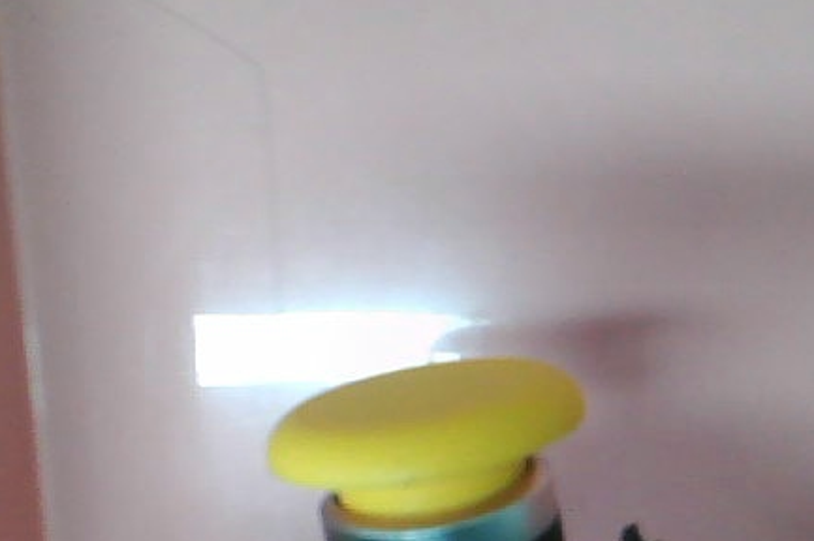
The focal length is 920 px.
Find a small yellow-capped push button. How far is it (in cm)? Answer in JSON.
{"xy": [414, 446], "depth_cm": 10.0}
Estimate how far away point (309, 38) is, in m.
0.20
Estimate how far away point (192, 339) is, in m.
0.21
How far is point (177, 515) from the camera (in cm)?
21.5
